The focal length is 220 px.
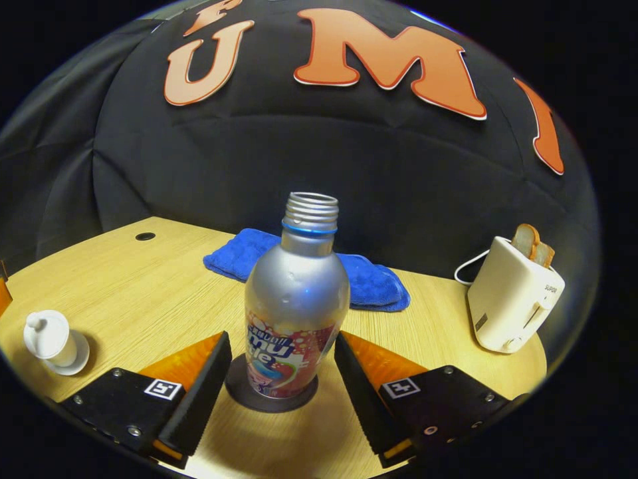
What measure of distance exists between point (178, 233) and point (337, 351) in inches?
15.86

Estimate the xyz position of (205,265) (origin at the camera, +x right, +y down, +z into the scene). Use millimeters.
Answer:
(-163, 42, 272)

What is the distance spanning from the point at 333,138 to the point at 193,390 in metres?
0.33

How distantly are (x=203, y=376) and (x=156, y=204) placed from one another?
0.54m

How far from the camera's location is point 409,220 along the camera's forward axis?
0.31 metres

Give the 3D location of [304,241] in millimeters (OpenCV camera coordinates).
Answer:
(-6, 1, 88)

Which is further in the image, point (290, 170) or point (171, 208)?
point (171, 208)

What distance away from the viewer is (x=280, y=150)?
0.980 ft

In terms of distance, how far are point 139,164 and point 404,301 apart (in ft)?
2.18

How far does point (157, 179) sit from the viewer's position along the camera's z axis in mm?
386

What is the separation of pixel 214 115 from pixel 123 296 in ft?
1.19

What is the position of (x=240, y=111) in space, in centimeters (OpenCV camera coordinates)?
(-11.8, -24.4, 27.4)

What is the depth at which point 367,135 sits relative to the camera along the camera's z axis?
26.0 centimetres

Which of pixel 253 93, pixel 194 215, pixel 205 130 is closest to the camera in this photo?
pixel 253 93

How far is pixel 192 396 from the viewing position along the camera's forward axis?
0.06 meters

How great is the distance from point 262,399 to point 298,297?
0.11m

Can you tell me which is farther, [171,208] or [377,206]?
[171,208]

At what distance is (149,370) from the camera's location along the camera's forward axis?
0.06 m

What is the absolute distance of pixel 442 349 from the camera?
0.19 metres

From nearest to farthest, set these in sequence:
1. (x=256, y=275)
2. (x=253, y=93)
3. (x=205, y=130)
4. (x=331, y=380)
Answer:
(x=256, y=275) → (x=331, y=380) → (x=253, y=93) → (x=205, y=130)

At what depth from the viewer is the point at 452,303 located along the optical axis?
0.916 ft

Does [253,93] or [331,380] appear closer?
[331,380]

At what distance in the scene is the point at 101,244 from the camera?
0.27m
